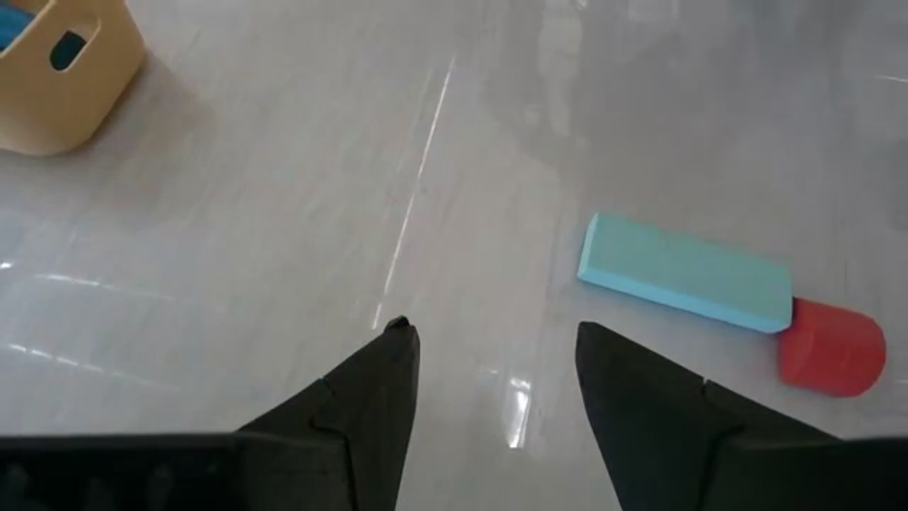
Question: For the fingertips to meet the small red block, what sideways, vertical and forward/back shift is required in cm?
Answer: Right by 14.4 centimeters, then down by 4.0 centimeters, then forward by 6.8 centimeters.

